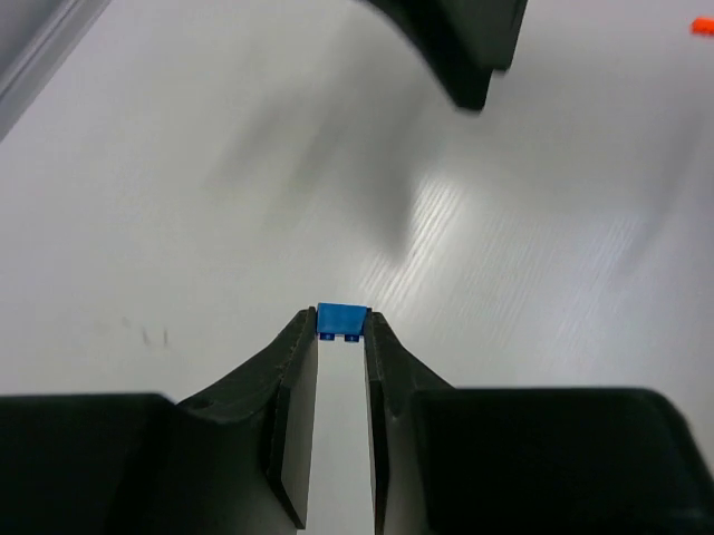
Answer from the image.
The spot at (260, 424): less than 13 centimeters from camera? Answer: yes
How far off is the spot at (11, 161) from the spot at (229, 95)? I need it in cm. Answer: That's roughly 20.2 centimeters.
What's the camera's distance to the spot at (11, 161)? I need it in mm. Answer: Depth: 388 millimeters.
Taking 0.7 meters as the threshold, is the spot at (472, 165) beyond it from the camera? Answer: no
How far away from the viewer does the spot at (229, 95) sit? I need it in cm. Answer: Around 40.2 centimeters.
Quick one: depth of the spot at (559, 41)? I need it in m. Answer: Roughly 0.415 meters from the viewpoint.
